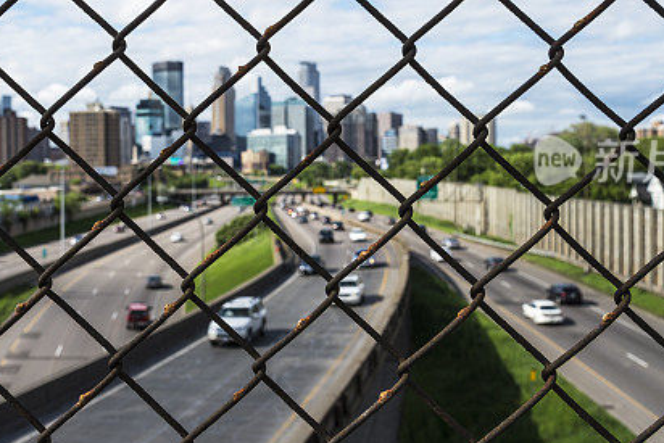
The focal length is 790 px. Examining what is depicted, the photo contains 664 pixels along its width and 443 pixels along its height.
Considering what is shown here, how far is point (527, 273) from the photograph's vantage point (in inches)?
2127

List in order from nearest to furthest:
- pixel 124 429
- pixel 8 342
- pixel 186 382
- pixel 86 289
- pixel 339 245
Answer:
pixel 124 429 < pixel 186 382 < pixel 8 342 < pixel 86 289 < pixel 339 245

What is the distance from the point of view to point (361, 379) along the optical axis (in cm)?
2557

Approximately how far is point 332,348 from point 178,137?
1240 inches

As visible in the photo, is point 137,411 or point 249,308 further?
point 249,308

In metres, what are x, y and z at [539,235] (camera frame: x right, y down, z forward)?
(0.44, 0.03, 1.77)

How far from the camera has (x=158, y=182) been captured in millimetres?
69125

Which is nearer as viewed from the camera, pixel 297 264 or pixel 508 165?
pixel 508 165

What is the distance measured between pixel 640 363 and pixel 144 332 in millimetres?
34470

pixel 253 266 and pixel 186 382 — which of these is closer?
pixel 186 382

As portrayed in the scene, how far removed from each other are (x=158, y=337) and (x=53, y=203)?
3790 cm

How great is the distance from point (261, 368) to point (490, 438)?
53 cm

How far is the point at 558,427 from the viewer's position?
2837 cm

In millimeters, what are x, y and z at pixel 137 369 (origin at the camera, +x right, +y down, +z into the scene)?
(-6944, 5281, 28179)

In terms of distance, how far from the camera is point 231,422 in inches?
930

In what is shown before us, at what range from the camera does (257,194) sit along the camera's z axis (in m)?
1.68

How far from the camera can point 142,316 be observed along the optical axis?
36.8 metres

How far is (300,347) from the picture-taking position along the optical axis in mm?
33908

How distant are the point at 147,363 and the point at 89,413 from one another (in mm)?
4850

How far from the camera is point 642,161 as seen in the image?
197 cm

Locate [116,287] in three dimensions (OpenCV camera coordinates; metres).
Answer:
(-14.35, 4.42, 52.10)

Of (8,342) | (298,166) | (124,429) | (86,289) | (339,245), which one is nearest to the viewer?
(298,166)

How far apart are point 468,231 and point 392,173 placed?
572 inches
